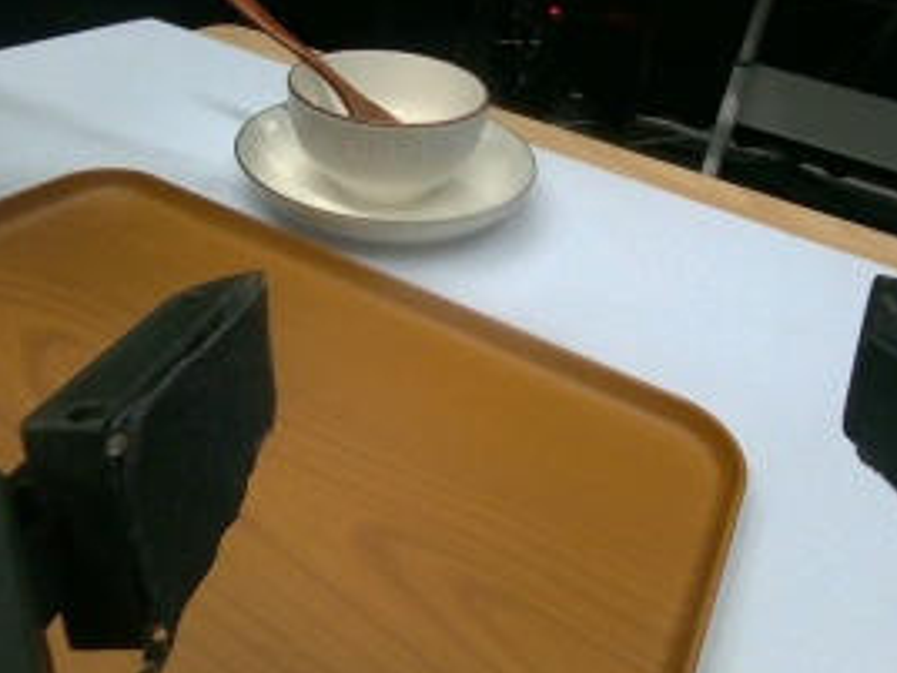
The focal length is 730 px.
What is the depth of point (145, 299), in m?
0.335
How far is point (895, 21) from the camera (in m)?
1.670
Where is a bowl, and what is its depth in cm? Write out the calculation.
Location: (386, 162)
Endpoints: (296, 127), (483, 127)
Apparent span = 483 - 296 = 187 px
Real span ~ 10.0 cm
Depth = focal length * real span / apparent span = 730 * 10.0 / 187 = 39.0 cm
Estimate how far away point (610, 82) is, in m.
2.005
